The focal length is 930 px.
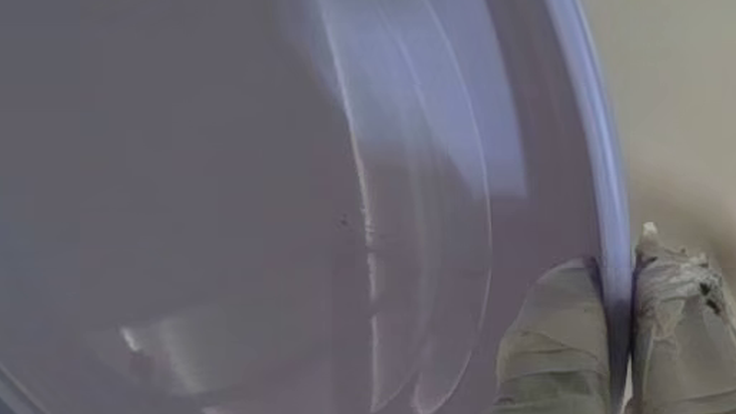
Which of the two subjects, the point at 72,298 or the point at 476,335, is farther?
the point at 72,298

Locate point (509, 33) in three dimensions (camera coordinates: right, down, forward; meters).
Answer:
(0.024, -0.028, 0.152)

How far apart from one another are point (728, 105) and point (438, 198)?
5.6 cm

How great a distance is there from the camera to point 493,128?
0.16 meters

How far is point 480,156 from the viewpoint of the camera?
167 mm

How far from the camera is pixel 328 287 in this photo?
0.20m

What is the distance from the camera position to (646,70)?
0.17m

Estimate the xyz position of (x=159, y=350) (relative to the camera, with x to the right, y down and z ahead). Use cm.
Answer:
(-4.5, 3.3, 21.9)

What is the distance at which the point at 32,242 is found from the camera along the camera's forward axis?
22.2cm

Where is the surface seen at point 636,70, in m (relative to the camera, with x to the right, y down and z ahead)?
(0.049, -0.025, 0.167)

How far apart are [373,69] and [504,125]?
32 mm

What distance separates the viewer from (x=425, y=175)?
0.586 feet

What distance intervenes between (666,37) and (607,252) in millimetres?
53

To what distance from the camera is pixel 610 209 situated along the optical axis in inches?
5.05

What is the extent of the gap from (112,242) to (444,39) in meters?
0.10

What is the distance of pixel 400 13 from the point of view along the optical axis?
0.17m

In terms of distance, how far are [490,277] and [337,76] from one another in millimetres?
49

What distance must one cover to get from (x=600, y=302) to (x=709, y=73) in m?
0.06

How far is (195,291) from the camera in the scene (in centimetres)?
21.5
